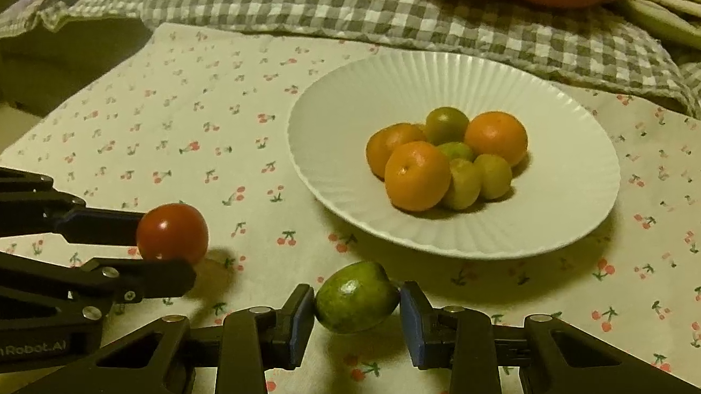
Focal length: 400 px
Question: Seen from the wrist camera, is moving the green fruit at (356, 297) toward the white ribbed plate at (562, 169) a move to the right or to the left?
A: right B: left
Answer: A

Question: Starting from the white ribbed plate at (562, 169), which way in the image do you go to reach the green fruit at (356, 297): up or down?
A: up B: down
Answer: B

Question: Does the white ribbed plate at (562, 169) have to move farther from or closer to the camera to get to the green fruit at (356, 297)?
A: closer B: farther
Answer: A

Question: Is the green fruit at (356, 297) narrower than 6.9cm or not?
A: Yes B: No
Answer: A

